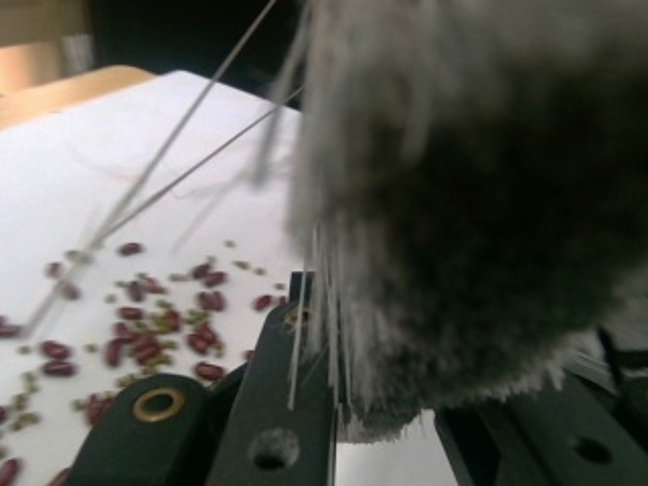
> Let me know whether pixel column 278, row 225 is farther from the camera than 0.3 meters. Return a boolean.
true
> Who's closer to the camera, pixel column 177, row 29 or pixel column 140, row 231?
pixel column 140, row 231
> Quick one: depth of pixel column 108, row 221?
~0.323 meters
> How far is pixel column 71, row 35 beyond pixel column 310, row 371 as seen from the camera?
~1.510 meters
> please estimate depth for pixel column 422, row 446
~0.228 meters
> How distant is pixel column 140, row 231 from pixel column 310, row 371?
~0.288 meters
